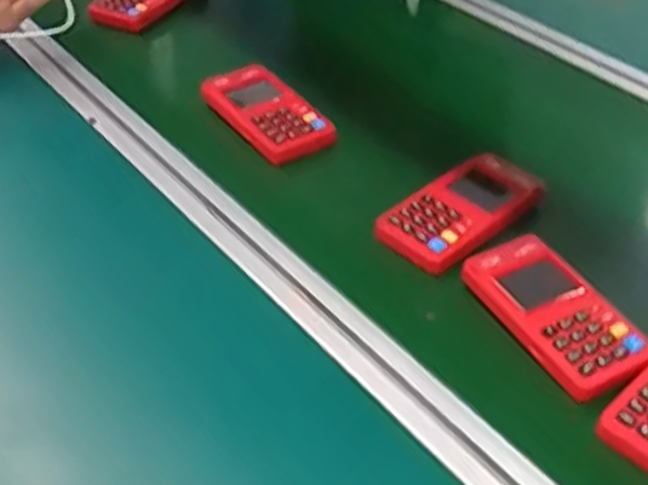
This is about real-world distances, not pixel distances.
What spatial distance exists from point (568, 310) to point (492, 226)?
10.8 centimetres

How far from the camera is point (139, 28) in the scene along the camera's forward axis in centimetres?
95.3

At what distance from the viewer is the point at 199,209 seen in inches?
28.14

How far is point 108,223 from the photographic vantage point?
72.2 cm

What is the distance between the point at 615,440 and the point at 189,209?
402 millimetres

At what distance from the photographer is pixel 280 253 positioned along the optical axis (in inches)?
26.56

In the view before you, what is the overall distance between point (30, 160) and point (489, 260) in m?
0.429

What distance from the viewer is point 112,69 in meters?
1.606

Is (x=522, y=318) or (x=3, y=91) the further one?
(x=3, y=91)

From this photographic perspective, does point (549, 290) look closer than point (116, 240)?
Yes

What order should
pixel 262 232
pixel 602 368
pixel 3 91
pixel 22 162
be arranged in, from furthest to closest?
pixel 3 91
pixel 22 162
pixel 262 232
pixel 602 368

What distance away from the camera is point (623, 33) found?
1076mm

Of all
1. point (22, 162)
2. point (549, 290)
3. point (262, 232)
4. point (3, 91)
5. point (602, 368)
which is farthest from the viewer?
point (3, 91)

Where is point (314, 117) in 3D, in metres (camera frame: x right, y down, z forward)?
(-0.008, -0.114, 0.762)

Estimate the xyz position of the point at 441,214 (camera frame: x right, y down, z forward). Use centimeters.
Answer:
(9.3, -2.2, 64.5)

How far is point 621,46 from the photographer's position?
3.546 feet

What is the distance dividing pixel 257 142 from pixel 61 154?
0.177m

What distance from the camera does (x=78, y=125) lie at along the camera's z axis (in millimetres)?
784

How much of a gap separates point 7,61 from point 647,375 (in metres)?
0.686

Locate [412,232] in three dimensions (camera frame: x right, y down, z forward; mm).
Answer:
(68, -7, 628)

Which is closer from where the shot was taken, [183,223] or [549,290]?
[549,290]

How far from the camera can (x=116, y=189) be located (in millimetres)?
739

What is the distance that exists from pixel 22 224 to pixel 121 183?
90 millimetres
